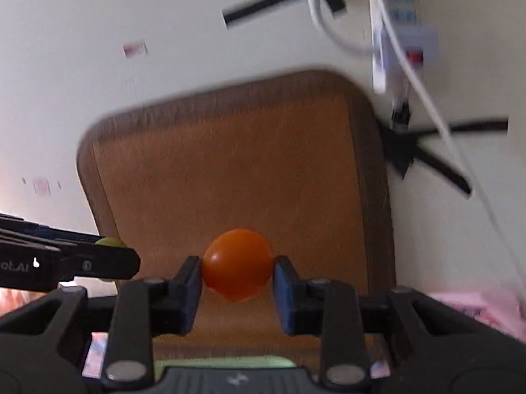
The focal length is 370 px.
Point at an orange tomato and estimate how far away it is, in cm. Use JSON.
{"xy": [239, 261], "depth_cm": 13.1}
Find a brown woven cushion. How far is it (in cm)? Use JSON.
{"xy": [281, 157], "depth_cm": 41.7}
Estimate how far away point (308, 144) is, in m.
0.407
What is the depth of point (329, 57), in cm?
39.8
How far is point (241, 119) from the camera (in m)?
0.419
